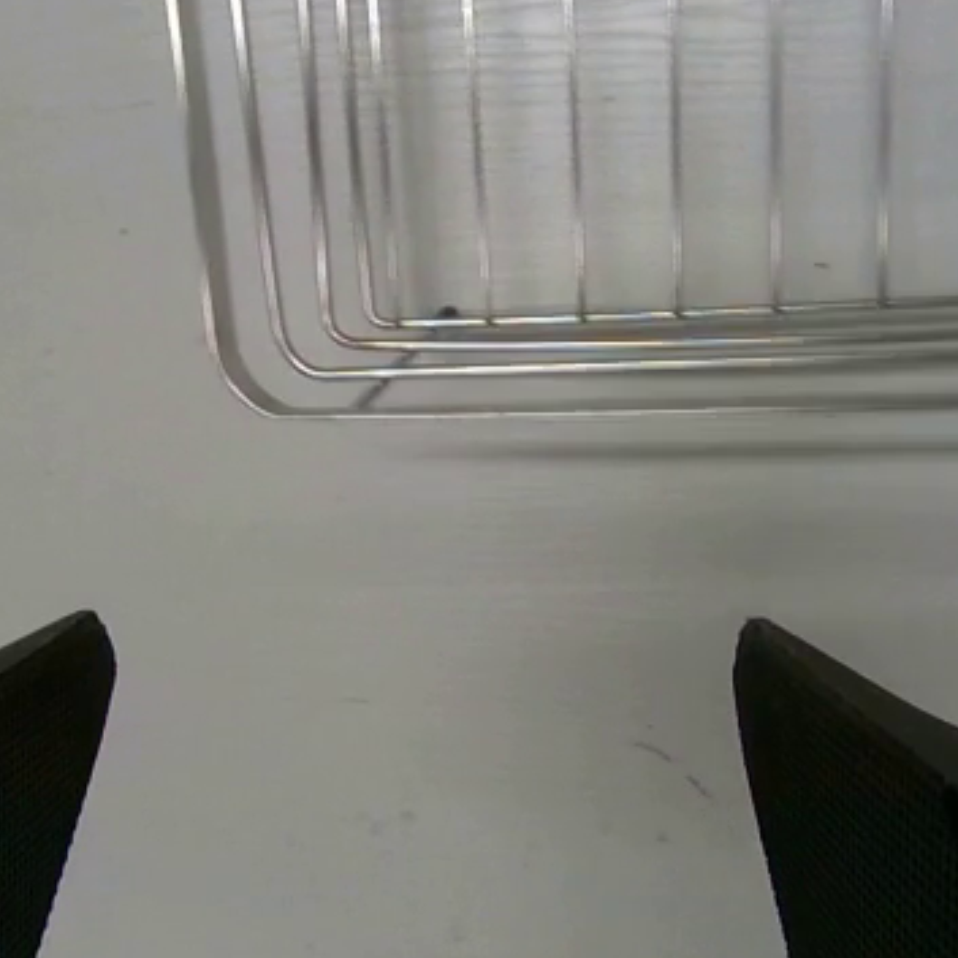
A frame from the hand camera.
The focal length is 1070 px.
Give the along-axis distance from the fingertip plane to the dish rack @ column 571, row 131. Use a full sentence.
Only counting the approach direction, the dish rack @ column 571, row 131 is forward of the fingertip plane by 23.5cm.
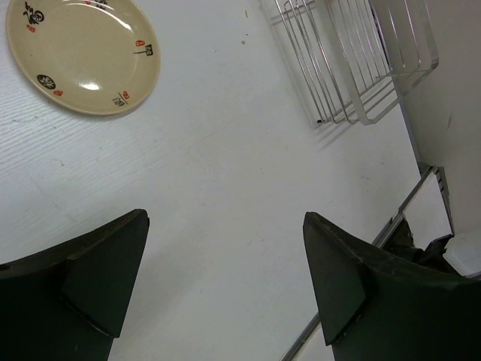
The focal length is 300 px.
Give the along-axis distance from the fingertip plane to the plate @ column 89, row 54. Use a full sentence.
Only counting the approach direction, the plate @ column 89, row 54 is forward of the fingertip plane by 23.8cm.
